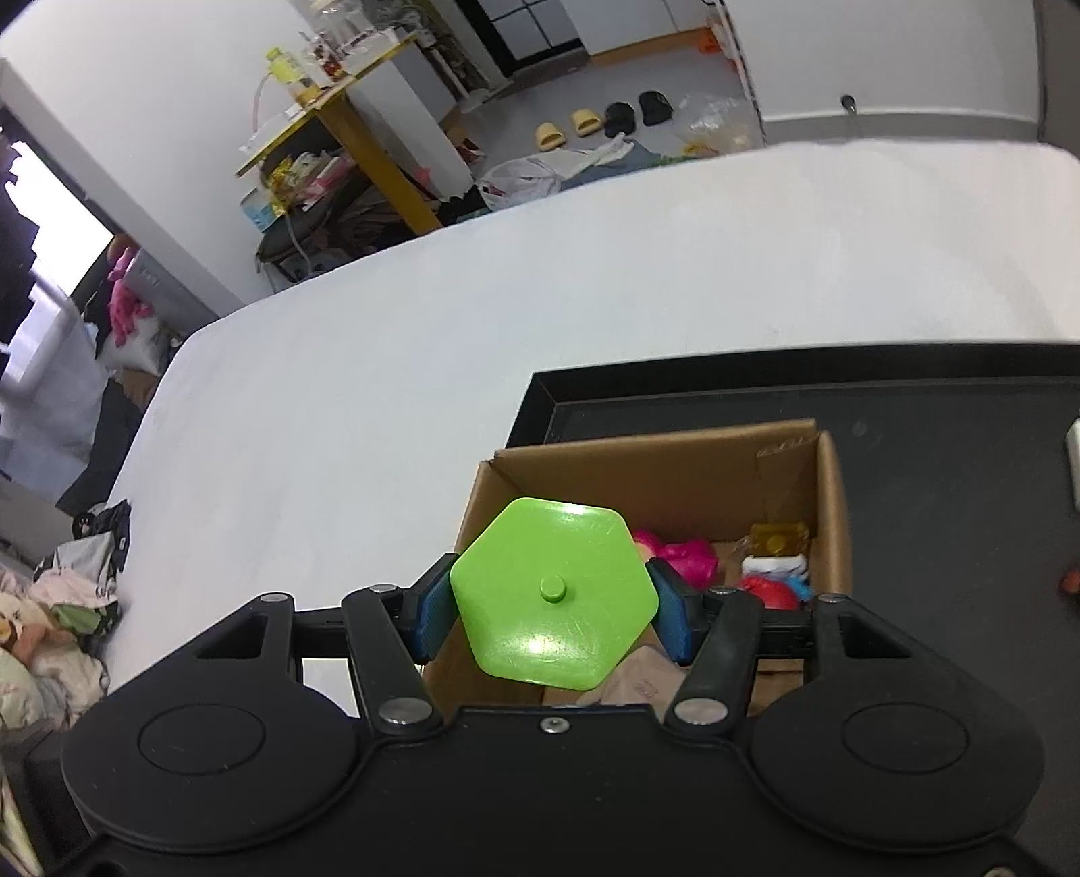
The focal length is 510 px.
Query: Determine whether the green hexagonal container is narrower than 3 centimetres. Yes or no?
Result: No
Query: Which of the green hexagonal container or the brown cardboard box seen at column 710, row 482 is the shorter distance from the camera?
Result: The green hexagonal container is nearer.
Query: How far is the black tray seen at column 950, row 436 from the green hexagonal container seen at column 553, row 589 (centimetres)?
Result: ~24.8 centimetres
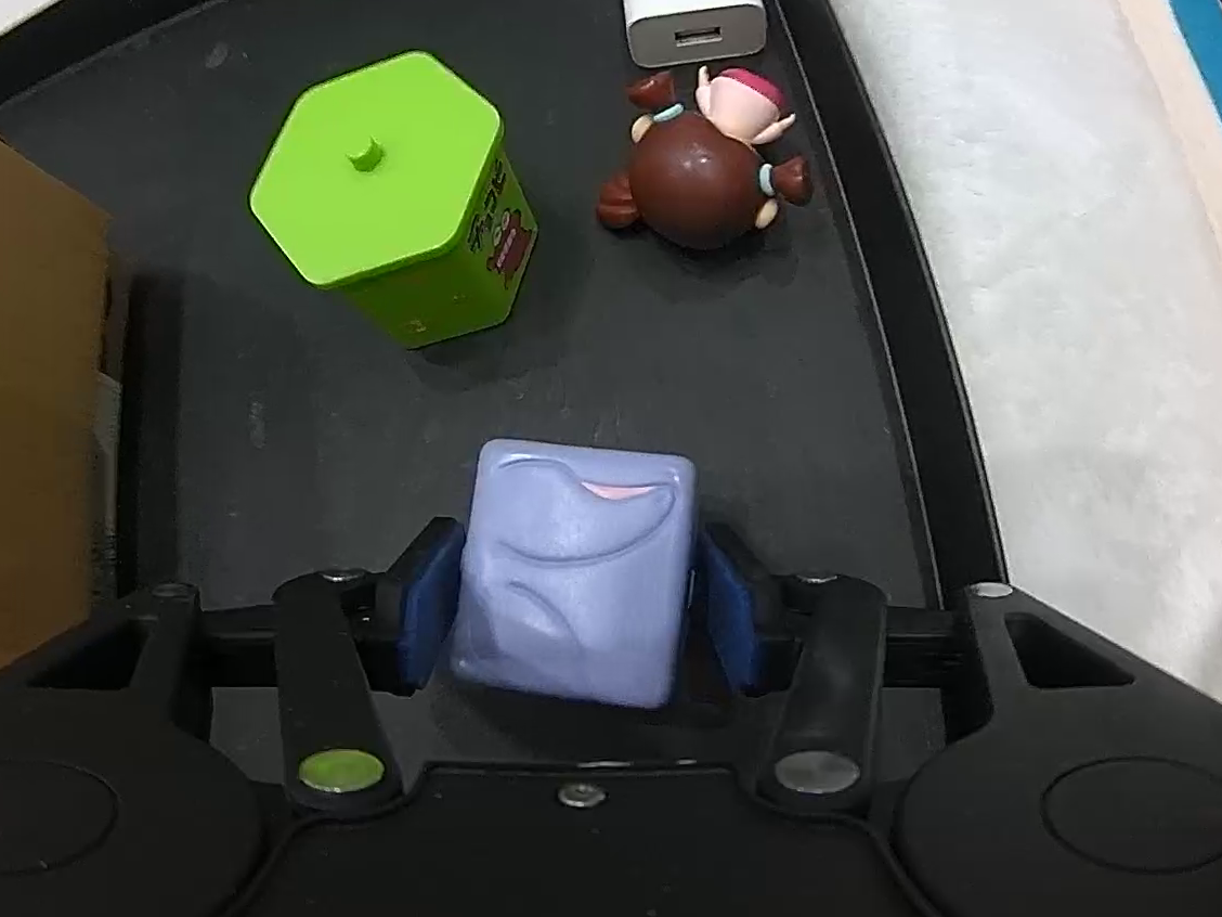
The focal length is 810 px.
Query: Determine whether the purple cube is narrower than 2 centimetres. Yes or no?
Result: No
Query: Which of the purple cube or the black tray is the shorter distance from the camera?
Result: The purple cube is nearer.
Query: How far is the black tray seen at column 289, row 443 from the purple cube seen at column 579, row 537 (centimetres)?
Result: ~10.2 centimetres
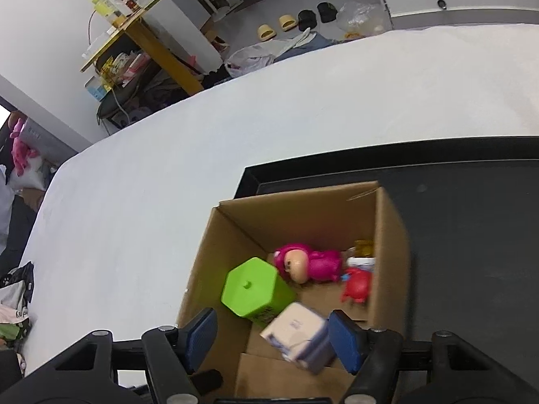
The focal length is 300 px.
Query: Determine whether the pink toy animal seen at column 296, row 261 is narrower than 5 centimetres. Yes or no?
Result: Yes
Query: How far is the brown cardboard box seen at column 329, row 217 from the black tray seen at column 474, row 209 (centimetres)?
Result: ~14.6 centimetres
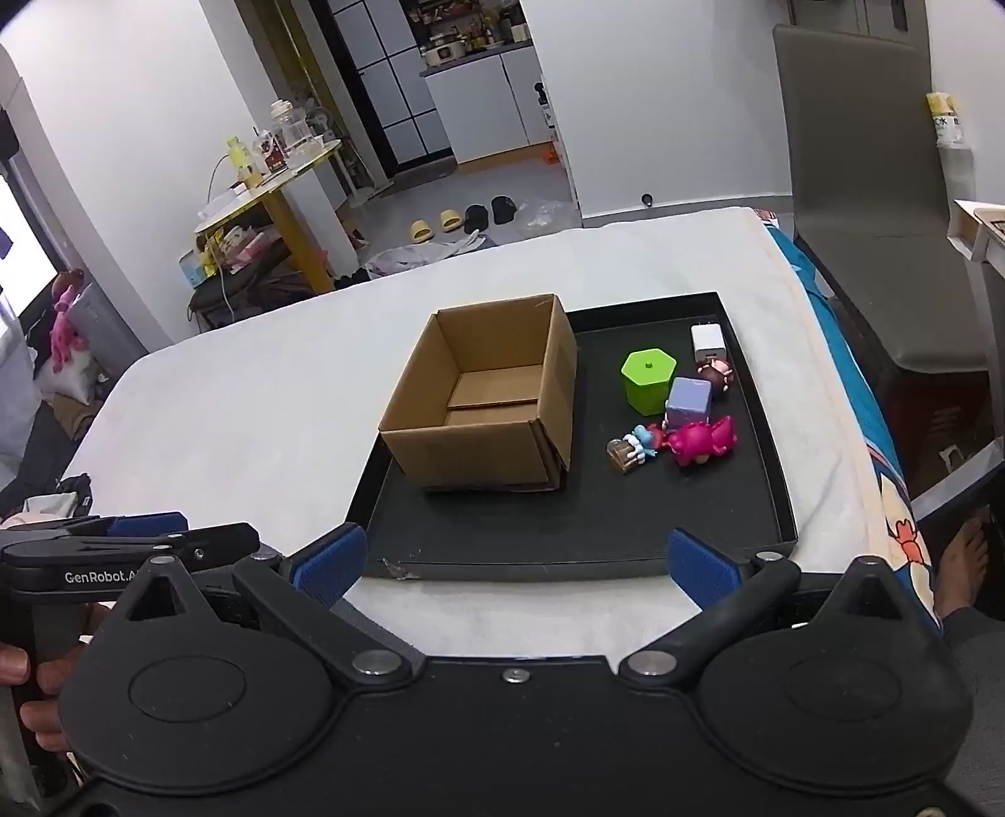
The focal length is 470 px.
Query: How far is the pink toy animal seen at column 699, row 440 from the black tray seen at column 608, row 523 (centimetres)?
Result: ~10.7 centimetres
